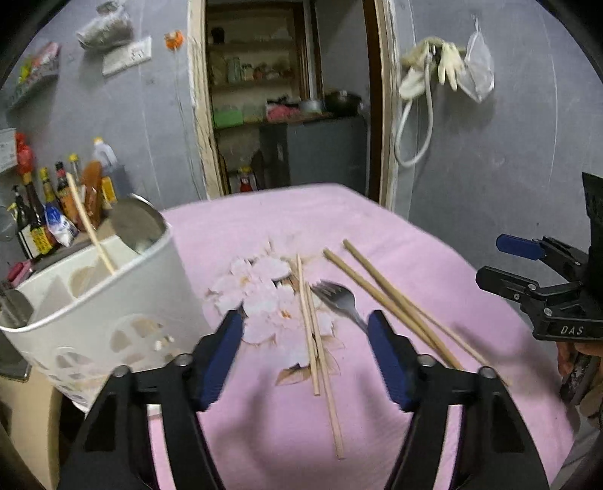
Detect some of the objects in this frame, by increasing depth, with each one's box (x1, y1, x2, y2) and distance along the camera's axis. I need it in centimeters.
1. metal ladle: [110, 194, 167, 254]; 10.6 cm
2. wooden chopstick: [305, 282, 344, 459]; 13.5 cm
3. wooden chopstick: [296, 254, 320, 396]; 18.9 cm
4. wooden chopstick: [343, 239, 511, 386]; 21.6 cm
5. wooden chopstick: [343, 239, 461, 366]; 21.6 cm
6. wooden chopstick: [323, 248, 462, 370]; 22.2 cm
7. metal fork: [311, 281, 368, 335]; 22.7 cm
8. white glove: [399, 67, 425, 101]; 59.1 cm
9. green plastic container: [213, 109, 244, 129]; 151.8 cm

